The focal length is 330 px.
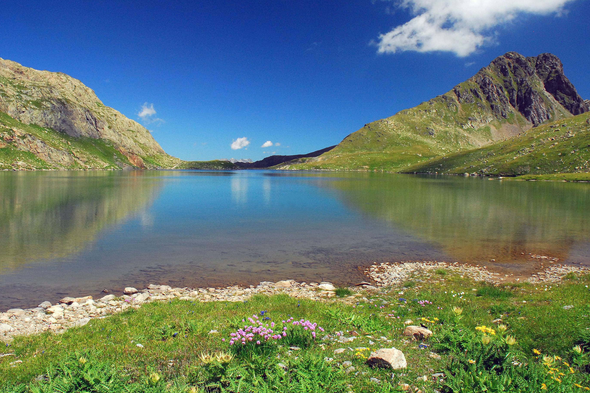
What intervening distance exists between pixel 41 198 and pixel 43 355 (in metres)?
60.5

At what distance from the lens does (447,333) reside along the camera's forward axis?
10324mm

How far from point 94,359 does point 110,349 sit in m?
1.46

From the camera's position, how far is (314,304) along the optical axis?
14.9 meters

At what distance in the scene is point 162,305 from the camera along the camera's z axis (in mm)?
14685

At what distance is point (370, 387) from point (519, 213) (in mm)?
53098

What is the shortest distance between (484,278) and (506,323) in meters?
9.41

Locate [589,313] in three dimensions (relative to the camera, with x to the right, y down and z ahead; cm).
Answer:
(1098, 438, 1251)

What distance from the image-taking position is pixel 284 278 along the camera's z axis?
69.5ft

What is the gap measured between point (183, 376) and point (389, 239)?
27.3 metres

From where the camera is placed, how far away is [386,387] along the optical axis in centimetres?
753

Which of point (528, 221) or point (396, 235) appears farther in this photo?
point (528, 221)

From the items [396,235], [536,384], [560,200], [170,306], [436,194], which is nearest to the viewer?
[536,384]

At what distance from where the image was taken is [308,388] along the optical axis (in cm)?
725

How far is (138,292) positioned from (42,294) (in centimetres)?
491

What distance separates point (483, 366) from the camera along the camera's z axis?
8553 mm

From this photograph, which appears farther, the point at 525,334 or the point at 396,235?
the point at 396,235

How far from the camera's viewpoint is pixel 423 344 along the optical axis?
34.0 ft

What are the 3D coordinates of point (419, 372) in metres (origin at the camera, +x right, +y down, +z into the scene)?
(3.23, 4.58, 8.63)

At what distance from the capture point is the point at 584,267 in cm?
2382

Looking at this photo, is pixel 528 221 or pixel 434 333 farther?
pixel 528 221

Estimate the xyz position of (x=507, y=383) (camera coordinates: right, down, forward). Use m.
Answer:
(4.75, 4.19, 7.48)

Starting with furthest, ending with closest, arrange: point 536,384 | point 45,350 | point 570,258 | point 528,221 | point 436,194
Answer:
point 436,194, point 528,221, point 570,258, point 45,350, point 536,384
